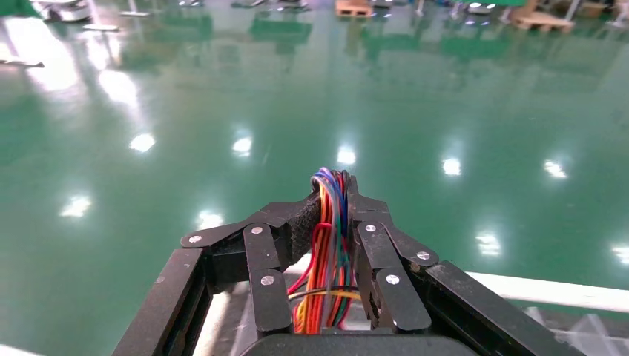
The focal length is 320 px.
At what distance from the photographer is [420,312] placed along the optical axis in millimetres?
77
